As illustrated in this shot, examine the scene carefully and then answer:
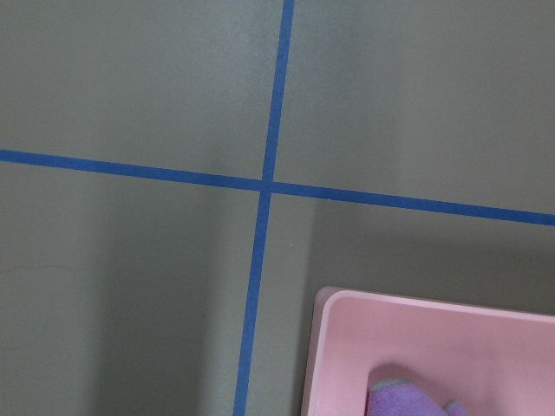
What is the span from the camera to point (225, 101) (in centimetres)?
36.0

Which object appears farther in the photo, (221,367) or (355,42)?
(355,42)

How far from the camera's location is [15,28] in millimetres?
358

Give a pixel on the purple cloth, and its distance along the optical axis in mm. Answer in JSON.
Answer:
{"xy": [405, 398], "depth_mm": 317}

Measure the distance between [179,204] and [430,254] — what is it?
0.226m

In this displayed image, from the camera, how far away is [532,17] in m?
0.375

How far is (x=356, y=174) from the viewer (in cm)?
35.9

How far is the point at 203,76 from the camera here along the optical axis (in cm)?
36.1

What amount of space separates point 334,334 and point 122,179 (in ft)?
0.749

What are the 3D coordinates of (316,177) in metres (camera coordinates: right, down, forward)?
(0.034, -0.026, 0.358)

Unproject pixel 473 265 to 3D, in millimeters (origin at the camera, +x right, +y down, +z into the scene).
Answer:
(174, 52, 356)

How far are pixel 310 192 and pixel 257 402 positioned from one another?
0.611ft

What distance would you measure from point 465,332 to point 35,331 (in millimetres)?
370

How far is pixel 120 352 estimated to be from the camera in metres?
0.341

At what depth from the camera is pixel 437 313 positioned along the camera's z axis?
35.0 cm

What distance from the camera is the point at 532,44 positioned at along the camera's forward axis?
373 mm
